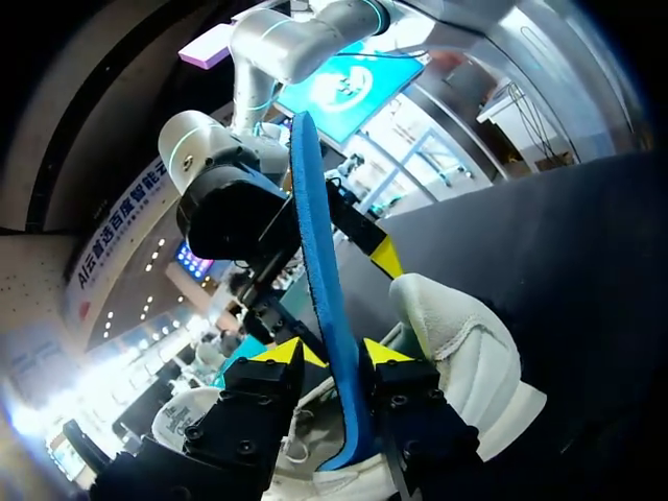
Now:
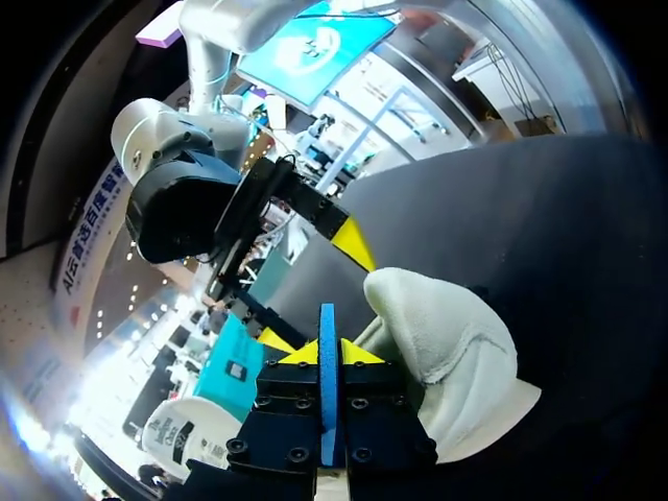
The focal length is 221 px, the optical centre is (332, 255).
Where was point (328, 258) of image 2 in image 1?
[350, 290]
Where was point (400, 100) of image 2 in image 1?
[427, 143]
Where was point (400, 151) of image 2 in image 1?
[426, 194]
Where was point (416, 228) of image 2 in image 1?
[439, 259]
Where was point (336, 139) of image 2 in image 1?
[364, 180]
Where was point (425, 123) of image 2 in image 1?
[451, 167]
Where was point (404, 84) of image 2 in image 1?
[431, 126]
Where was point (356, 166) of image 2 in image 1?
[382, 208]
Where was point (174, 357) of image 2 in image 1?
[179, 372]
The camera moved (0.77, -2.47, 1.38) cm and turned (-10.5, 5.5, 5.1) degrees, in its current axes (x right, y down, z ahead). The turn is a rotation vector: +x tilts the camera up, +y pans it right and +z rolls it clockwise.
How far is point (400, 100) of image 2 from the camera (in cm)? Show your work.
Match in image 1: (427, 143)
Lens distortion: too large to triangulate
Estimated depth ≈ 220.3 cm
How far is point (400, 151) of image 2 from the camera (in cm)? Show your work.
Match in image 1: (426, 194)
Lens distortion: too large to triangulate
Estimated depth ≈ 140.6 cm
